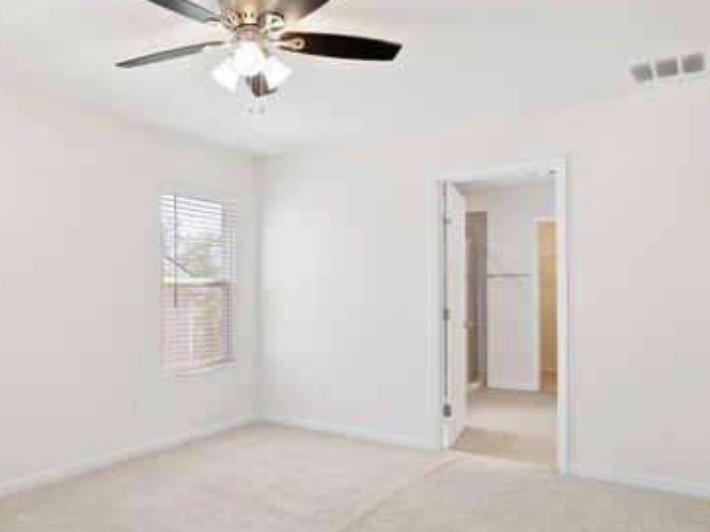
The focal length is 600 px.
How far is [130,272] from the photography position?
424 cm

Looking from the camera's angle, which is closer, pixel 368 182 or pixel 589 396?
pixel 589 396

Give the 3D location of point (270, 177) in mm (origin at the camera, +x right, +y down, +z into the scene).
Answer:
(-798, -813, 5554)

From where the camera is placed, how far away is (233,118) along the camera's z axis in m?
4.29

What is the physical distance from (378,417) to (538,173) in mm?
2233

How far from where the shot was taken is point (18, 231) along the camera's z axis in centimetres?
348

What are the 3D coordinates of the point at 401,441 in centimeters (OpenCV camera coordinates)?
(35, 141, 485)

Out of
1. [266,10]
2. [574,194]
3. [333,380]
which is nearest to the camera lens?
[266,10]

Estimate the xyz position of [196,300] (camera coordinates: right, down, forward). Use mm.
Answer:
(-1332, 287, 4880)

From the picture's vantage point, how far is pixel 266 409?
550cm

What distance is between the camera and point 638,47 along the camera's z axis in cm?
341

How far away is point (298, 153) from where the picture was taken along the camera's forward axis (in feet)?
17.8

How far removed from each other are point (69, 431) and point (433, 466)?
99.0 inches

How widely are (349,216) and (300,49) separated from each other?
2.75 meters

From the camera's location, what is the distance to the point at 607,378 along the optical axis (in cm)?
419

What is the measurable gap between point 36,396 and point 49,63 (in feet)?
6.58

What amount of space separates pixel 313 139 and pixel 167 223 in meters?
1.39

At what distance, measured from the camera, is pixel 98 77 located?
11.1 ft

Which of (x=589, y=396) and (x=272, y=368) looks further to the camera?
(x=272, y=368)

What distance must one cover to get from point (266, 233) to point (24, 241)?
239 cm

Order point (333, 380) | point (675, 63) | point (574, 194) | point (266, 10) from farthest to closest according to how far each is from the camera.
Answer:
point (333, 380), point (574, 194), point (675, 63), point (266, 10)

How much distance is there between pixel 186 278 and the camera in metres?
4.78

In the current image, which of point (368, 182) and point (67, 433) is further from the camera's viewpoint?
point (368, 182)
